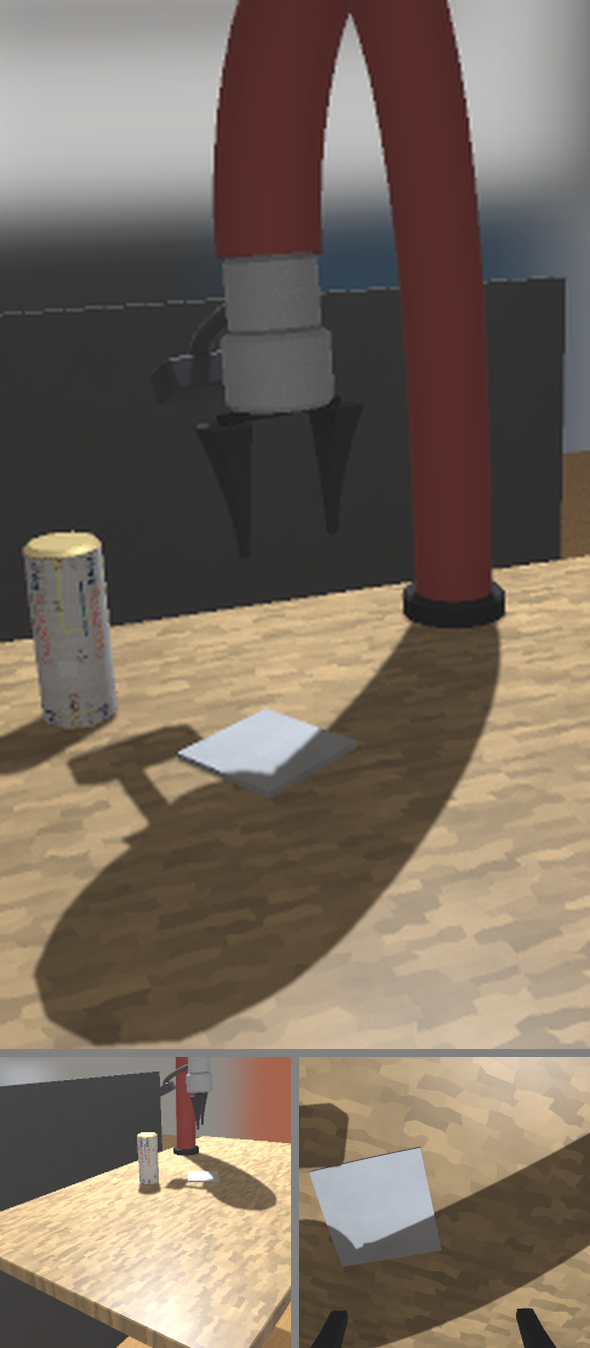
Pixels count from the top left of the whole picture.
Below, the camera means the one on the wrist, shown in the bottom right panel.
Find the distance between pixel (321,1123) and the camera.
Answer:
about 21.5 cm
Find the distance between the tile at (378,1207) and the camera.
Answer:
about 23.8 cm
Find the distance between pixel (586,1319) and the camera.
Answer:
about 30.5 cm
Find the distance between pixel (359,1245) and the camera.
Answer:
about 25.0 cm
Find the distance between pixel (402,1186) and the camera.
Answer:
about 23.3 cm
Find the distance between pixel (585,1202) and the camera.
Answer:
about 25.1 cm
